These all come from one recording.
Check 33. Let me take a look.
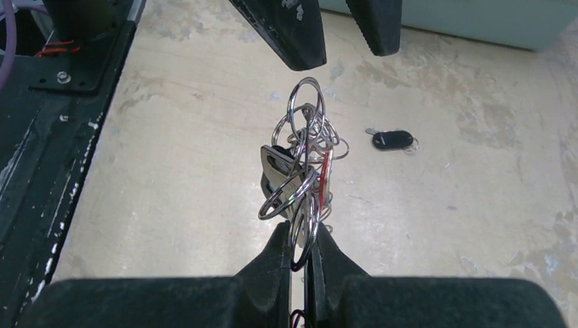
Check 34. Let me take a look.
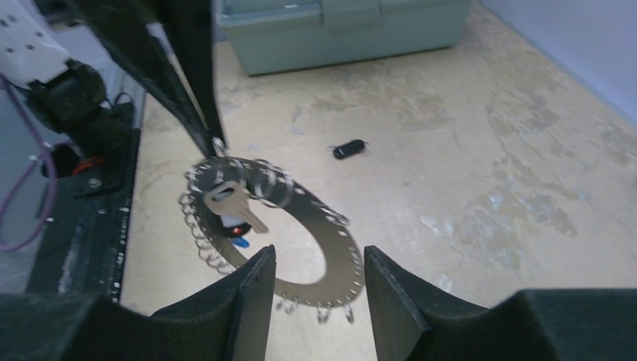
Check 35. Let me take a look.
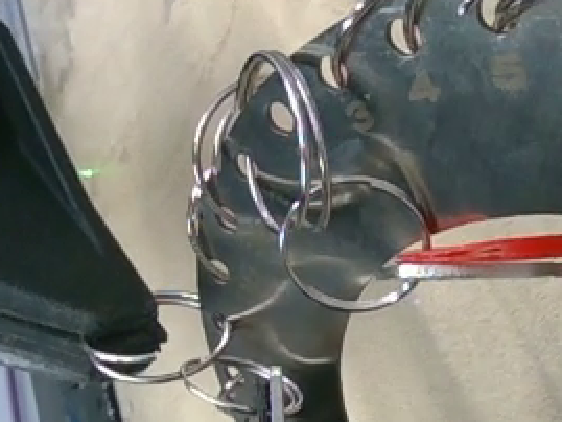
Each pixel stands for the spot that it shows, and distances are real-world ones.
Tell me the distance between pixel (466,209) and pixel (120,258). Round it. 6 centimeters
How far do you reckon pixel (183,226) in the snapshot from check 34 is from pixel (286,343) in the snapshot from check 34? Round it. 20 centimeters
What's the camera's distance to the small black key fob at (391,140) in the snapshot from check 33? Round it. 42 centimeters
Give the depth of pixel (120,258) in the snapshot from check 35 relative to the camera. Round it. 15 centimeters
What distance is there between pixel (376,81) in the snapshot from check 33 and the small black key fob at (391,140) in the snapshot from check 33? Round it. 10 centimeters
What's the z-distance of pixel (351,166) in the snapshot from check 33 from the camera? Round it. 40 centimeters
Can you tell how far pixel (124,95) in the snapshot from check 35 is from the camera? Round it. 41 centimeters
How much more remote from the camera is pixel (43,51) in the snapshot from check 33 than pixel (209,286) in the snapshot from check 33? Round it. 39 centimeters
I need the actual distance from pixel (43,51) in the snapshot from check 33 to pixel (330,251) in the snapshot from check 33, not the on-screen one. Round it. 46 centimeters
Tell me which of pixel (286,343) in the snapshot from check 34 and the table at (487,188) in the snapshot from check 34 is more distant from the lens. The table at (487,188) in the snapshot from check 34
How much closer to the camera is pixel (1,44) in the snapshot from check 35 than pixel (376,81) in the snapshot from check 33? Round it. 29 centimeters
